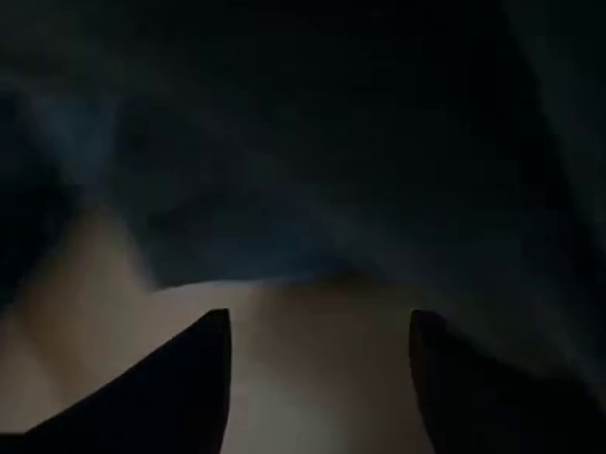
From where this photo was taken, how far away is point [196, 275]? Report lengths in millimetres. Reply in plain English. From where the picture was taken, point [196, 275] is about 137 mm away.
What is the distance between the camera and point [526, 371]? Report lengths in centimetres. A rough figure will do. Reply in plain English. In camera coordinates, point [526, 371] has a depth of 8 cm.
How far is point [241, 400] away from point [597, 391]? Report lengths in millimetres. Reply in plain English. The distance from point [241, 400] to point [597, 391] is 97 mm.
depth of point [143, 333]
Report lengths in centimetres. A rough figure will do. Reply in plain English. The distance between the lens and point [143, 333] is 18 cm.
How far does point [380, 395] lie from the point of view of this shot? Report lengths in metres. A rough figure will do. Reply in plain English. Measured from the camera, point [380, 395] is 0.12 m away.
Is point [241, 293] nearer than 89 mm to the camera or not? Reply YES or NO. NO
